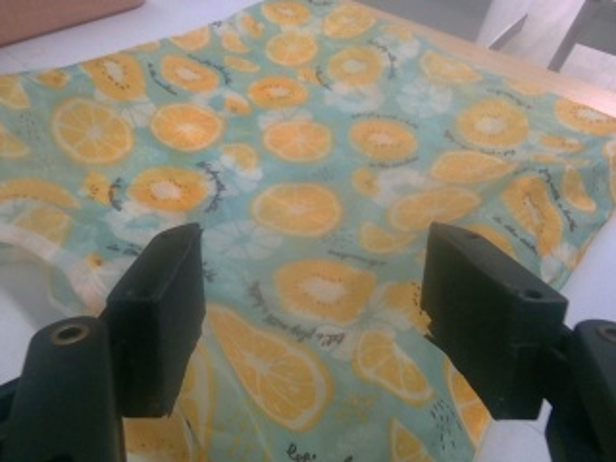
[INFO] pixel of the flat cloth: (x=303, y=135)
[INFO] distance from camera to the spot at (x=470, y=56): 46.4 cm
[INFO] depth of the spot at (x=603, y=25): 139.7 cm
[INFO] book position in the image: not visible
